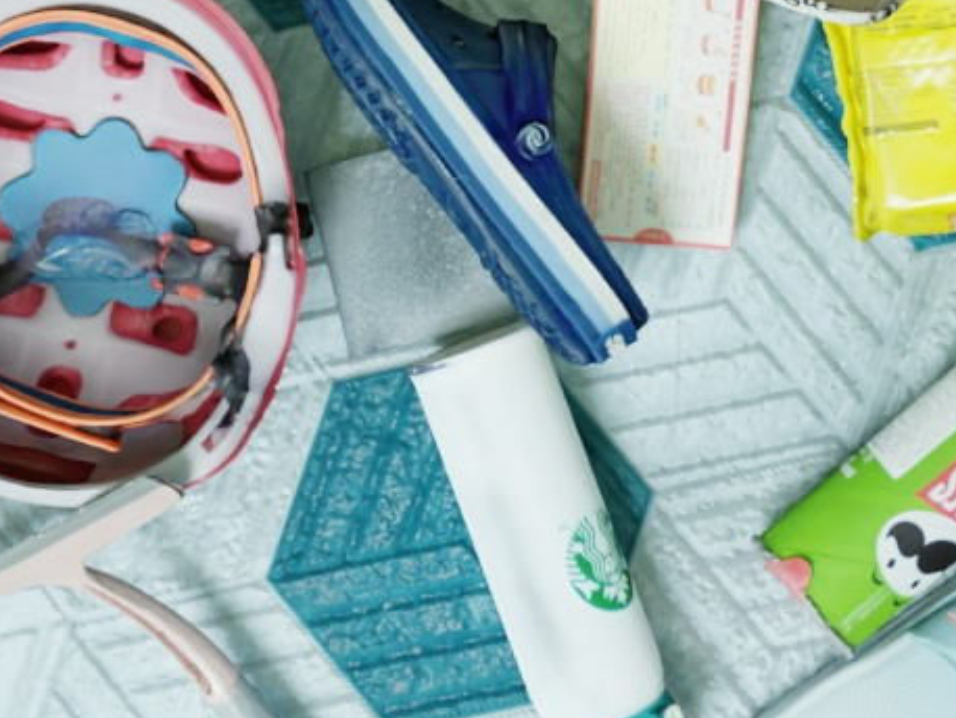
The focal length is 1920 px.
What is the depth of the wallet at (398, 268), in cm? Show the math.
Edges: (386, 150), (435, 345)
Real span ≈ 9.8 cm
Span in pixels = √((435 − 386)² + (345 − 150)²) = 201 px
Depth = focal length × real span / span in pixels = 1920 × 9.8 / 201 = 93.6 cm
